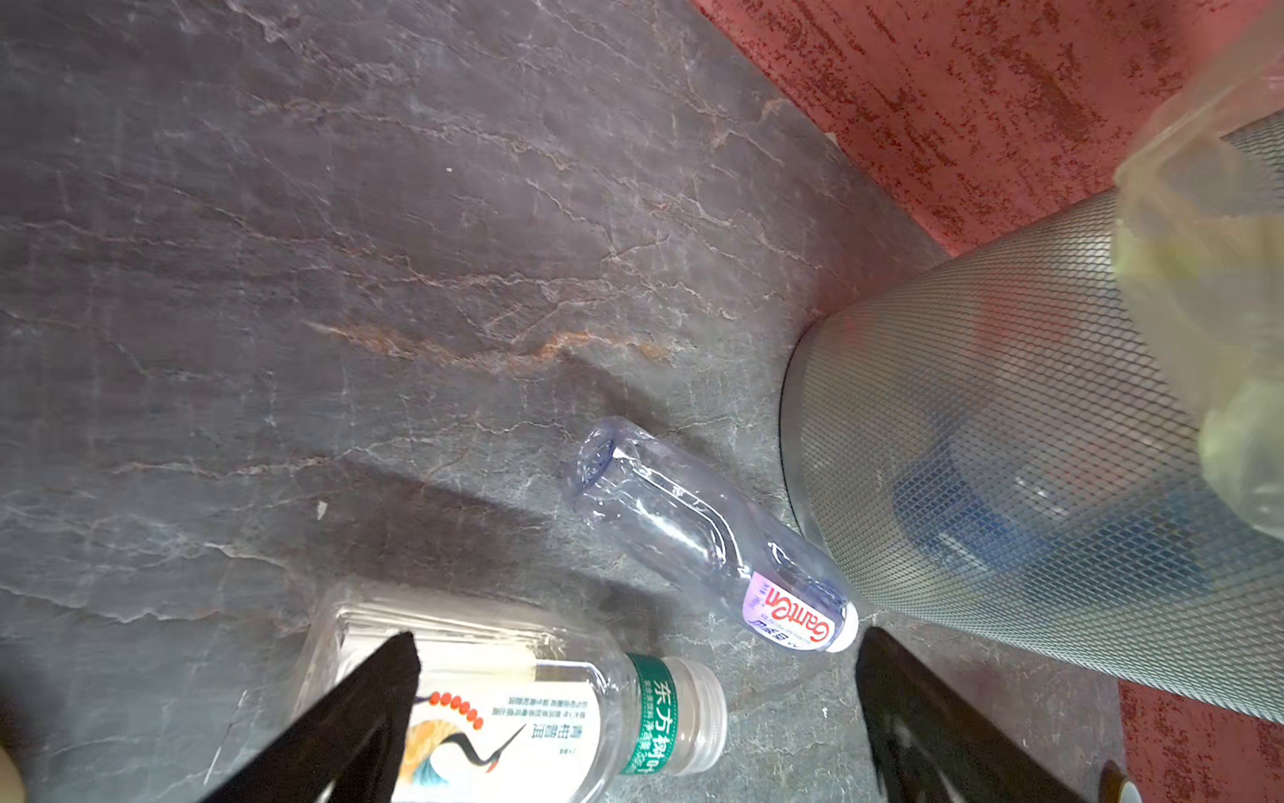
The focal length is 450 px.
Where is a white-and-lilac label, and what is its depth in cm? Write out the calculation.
Position in the image: (778, 614)
Edge pixels: (771, 639), (798, 598)
Span in pixels = √((798 − 771)² + (639 − 598)²) = 49 px
Real span ≈ 2.3 cm
Distance = focal length × real span ÷ span in pixels = 450 × 2.3 ÷ 49 = 21.1 cm
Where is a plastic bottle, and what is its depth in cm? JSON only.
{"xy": [644, 489], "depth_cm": 18.7}
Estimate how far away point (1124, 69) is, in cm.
32.9
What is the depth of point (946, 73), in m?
0.359
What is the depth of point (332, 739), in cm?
6.9
